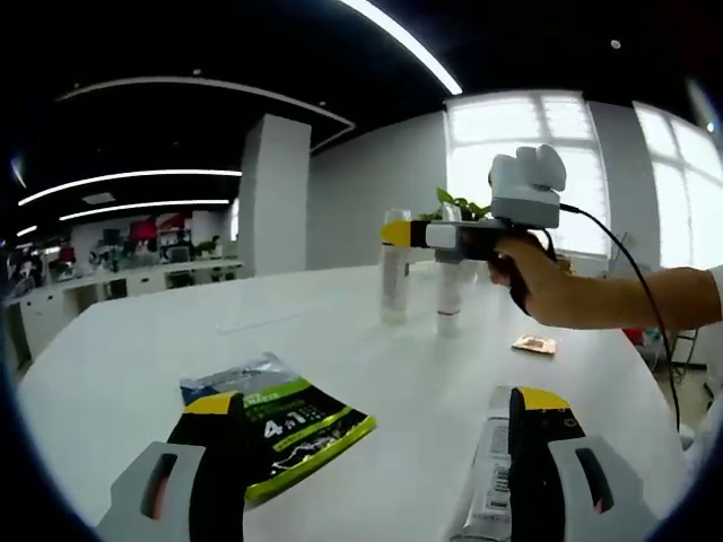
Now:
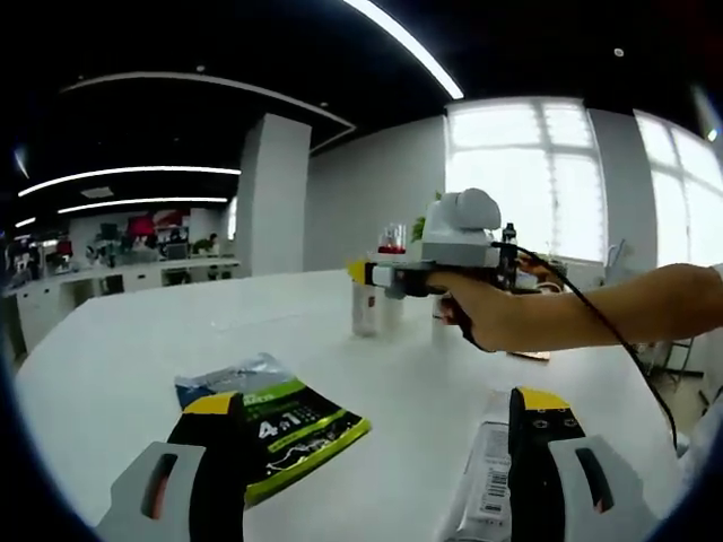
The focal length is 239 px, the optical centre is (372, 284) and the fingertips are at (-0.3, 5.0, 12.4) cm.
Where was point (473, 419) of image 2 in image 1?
[480, 414]
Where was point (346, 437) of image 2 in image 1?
[351, 435]
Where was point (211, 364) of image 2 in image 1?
[216, 365]
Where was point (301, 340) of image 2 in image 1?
[306, 339]
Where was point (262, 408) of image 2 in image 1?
[267, 407]
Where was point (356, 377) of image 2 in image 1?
[362, 375]
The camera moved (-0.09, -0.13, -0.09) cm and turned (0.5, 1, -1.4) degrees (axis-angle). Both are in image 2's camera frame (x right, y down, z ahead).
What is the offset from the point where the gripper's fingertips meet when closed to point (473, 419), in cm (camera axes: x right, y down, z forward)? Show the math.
Same point in image 1: (480, 414)
Lens distortion: too large to triangulate
Estimated depth ~ 15.6 cm
Right of the camera ~ 8.1 cm
Down from the camera ~ 10.8 cm
From the fingertips = (right, down, depth) - fingertips = (8.1, 10.8, 15.6) - (-0.3, 5.0, 12.4) = (8.4, 5.8, 3.2) cm
Between the fingers? no
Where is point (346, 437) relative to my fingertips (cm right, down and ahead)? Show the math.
Same point in image 1: (351, 435)
Lens distortion: too large to triangulate
Estimated depth ~ 13.7 cm
Right of the camera ~ -1.7 cm
Down from the camera ~ 10.4 cm
From the fingertips = (right, down, depth) - fingertips = (-1.7, 10.4, 13.7) - (-0.3, 5.0, 12.4) = (-1.4, 5.4, 1.3) cm
Between the fingers? no
